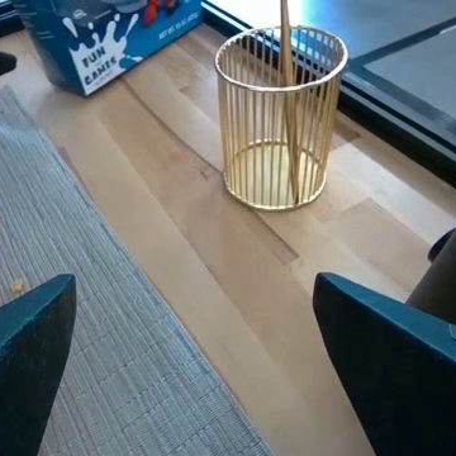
* **move to the wooden utensil at (285,76) in tool frame (centimeters; use signs: + is right and down and forward):** (6.6, -5.3, 19.7)
